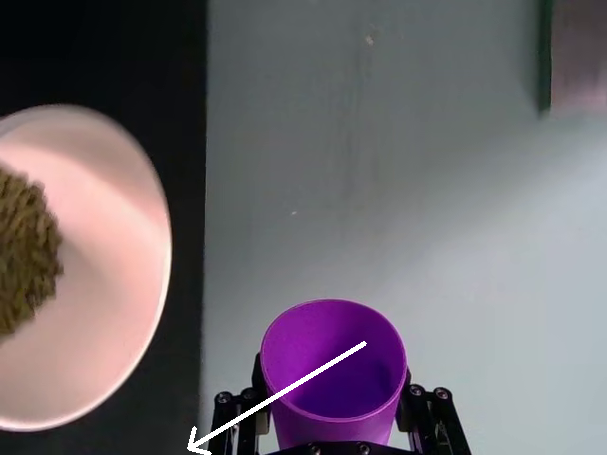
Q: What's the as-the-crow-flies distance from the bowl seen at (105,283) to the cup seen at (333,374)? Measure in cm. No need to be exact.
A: 14 centimetres
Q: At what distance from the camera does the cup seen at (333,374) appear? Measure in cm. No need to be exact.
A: 16 centimetres
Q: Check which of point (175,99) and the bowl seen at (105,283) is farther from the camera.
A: Point (175,99)
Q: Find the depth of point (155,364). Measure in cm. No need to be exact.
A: 35 centimetres
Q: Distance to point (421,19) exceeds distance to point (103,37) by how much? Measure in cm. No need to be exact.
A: 39 centimetres
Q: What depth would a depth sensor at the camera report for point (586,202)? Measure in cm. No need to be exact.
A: 63 centimetres
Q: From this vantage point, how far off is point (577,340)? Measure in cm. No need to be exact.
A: 63 centimetres
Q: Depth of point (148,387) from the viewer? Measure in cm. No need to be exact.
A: 34 centimetres
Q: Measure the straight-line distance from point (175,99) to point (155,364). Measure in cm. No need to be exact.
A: 26 centimetres
